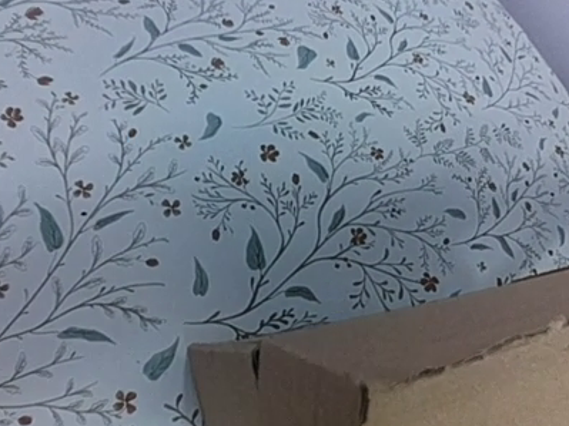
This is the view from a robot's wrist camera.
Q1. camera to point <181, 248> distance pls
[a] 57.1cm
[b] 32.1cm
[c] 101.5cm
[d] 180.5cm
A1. [b] 32.1cm

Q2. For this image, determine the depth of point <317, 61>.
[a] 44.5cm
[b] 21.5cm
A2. [a] 44.5cm

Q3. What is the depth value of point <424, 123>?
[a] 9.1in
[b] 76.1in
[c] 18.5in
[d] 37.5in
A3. [c] 18.5in

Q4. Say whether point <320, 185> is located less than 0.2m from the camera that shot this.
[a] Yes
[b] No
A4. [b] No

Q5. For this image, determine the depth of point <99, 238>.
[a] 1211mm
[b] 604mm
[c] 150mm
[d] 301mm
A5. [d] 301mm

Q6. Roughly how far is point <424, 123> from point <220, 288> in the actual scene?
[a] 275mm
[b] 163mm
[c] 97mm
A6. [a] 275mm

